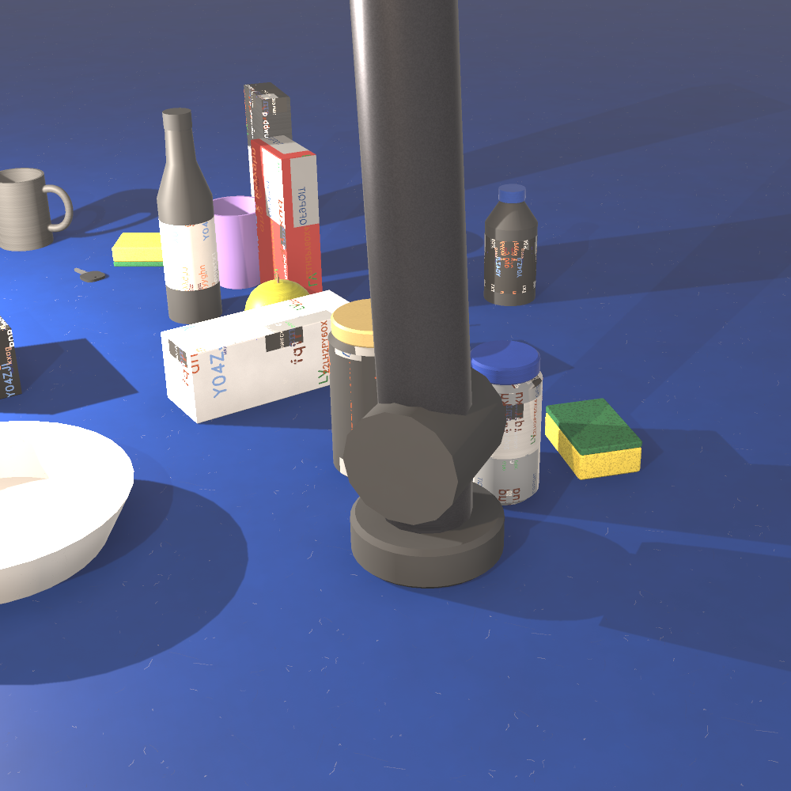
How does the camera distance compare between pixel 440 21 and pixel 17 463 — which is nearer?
pixel 440 21

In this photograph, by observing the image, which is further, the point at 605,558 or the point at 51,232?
the point at 51,232

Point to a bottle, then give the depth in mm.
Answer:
(510,249), 1421 mm

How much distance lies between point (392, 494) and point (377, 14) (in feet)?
1.12

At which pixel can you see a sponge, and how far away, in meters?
(592, 438), 1.102 meters

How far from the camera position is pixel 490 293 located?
1458 millimetres

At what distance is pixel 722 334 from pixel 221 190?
81.5 centimetres

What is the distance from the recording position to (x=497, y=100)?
2.32m

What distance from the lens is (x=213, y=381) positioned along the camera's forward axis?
1.20 m

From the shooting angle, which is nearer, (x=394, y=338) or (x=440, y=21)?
(x=440, y=21)

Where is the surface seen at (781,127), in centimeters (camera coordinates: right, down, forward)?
(64.2, -44.5, 212.2)

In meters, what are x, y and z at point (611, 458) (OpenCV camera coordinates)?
(0.186, 0.054, 1.096)

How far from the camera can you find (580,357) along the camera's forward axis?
132.5 centimetres

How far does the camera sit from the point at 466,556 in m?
0.95

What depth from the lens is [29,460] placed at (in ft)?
3.65

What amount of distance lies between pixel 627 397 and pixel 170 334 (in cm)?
44.5

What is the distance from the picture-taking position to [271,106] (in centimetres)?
161.0

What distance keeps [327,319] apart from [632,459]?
0.33 metres

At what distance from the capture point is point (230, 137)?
2127mm
